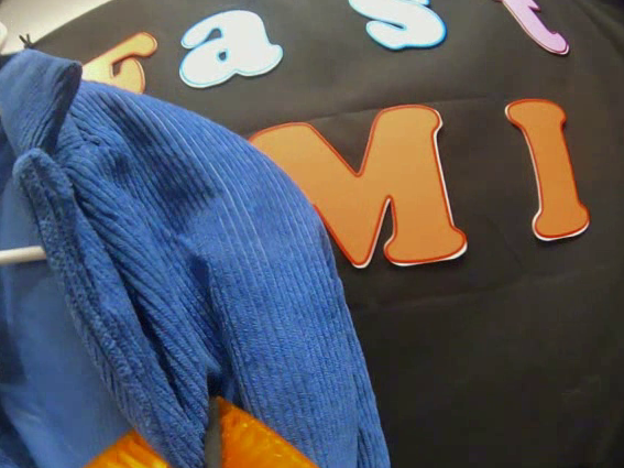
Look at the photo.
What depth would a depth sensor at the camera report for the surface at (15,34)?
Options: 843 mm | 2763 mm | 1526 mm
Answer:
843 mm
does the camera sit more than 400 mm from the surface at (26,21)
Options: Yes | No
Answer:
Yes
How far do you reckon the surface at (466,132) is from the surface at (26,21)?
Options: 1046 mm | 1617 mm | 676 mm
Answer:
1617 mm
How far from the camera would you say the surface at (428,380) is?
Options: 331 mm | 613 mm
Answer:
613 mm
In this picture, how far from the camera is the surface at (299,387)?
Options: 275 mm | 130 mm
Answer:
130 mm
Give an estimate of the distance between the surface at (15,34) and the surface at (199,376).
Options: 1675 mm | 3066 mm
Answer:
1675 mm
